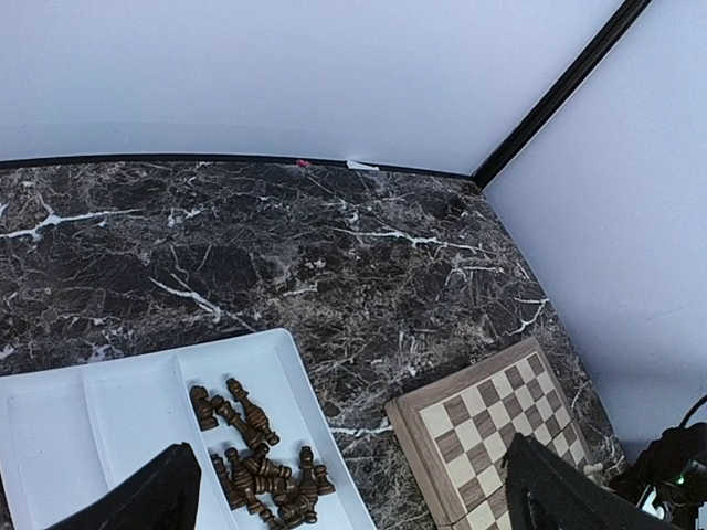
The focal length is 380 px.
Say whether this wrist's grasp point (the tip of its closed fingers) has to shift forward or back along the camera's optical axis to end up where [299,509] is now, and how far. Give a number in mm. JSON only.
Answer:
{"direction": "forward", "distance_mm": 172}

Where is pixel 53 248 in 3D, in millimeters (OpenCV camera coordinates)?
(-288, -17, 299)

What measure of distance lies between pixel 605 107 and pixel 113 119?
819 mm

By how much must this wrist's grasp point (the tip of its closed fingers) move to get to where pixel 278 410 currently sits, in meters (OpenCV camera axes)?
(-0.061, 0.075, 0.228)

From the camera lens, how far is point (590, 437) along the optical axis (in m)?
0.49

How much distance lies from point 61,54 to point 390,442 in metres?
0.53

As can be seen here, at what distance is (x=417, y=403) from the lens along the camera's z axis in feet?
1.19

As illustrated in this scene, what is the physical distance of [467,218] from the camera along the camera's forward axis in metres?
0.67

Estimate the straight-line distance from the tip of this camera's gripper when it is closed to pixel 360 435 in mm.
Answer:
275

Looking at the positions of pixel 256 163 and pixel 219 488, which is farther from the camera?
pixel 256 163

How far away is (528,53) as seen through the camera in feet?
1.75

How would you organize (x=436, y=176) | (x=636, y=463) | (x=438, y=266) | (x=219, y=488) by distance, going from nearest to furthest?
(x=219, y=488)
(x=636, y=463)
(x=438, y=266)
(x=436, y=176)

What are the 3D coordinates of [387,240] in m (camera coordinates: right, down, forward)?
(0.060, -0.037, 0.525)

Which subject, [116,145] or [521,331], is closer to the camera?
[116,145]

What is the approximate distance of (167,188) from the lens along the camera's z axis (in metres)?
0.41

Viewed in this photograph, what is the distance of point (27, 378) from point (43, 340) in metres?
0.06

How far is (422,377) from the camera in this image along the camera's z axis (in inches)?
16.43

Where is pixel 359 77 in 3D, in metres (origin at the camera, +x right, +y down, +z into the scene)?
(0.021, -0.260, 0.479)

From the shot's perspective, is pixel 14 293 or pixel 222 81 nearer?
pixel 14 293

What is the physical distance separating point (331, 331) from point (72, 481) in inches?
11.49

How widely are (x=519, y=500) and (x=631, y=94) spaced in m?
0.76

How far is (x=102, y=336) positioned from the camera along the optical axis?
0.934 ft

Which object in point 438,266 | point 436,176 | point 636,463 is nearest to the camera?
point 636,463

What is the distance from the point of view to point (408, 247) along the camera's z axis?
0.54 meters

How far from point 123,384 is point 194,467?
228 mm

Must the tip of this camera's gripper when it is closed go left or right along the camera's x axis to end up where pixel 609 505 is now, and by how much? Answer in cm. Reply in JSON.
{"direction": "right", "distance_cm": 5.0}

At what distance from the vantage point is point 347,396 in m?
0.36
